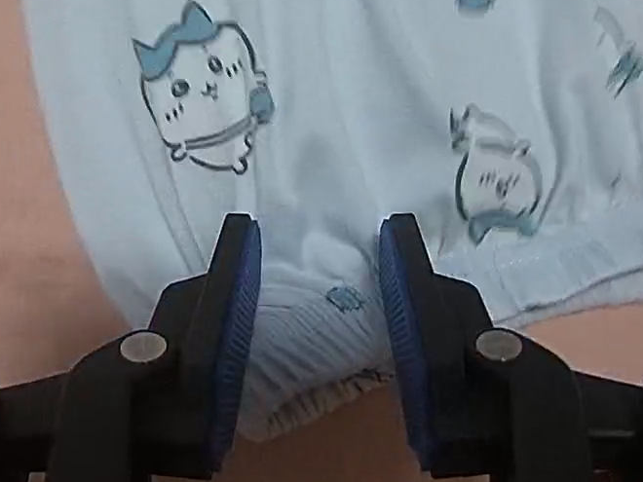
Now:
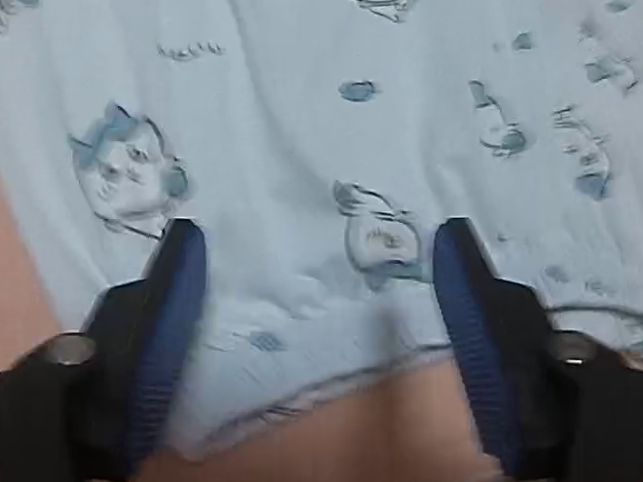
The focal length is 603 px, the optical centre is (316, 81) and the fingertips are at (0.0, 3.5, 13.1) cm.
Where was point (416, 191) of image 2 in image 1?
[534, 119]
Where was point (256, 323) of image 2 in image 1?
[339, 277]
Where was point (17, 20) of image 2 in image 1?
out of view
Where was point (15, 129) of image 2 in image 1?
[68, 29]
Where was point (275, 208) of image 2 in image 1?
[376, 135]
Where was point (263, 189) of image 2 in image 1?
[364, 111]
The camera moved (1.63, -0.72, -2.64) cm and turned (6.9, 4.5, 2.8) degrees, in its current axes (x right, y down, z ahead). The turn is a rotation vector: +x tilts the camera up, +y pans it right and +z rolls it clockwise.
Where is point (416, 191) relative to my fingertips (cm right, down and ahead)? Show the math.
Same point in image 1: (534, 119)
Lens distortion: too large to triangulate
Depth ≈ 18.3 cm
Right of the camera = (x − centre x) × depth ÷ focal length = (416 − 316) × 18.3 ÷ 603 = 3.0 cm
Down from the camera = (y − centre y) × depth ÷ focal length = (191 − 81) × 18.3 ÷ 603 = 3.3 cm
Offset = (right, down, depth) − fingertips = (3.0, 3.3, 18.3) − (0.0, 3.5, 13.1) = (3.0, -0.2, 5.2) cm
Between the fingers? no
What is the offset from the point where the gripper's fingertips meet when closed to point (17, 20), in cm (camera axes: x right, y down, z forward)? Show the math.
Same point in image 1: out of view, so can't triangulate
Depth ≈ 16.4 cm
Right of the camera ≈ -9.0 cm
Down from the camera ≈ -1.8 cm
Offset = (right, down, depth) − fingertips = (-9.0, -1.8, 16.4) − (0.0, 3.5, 13.1) = (-9.0, -5.3, 3.3) cm
Between the fingers? no
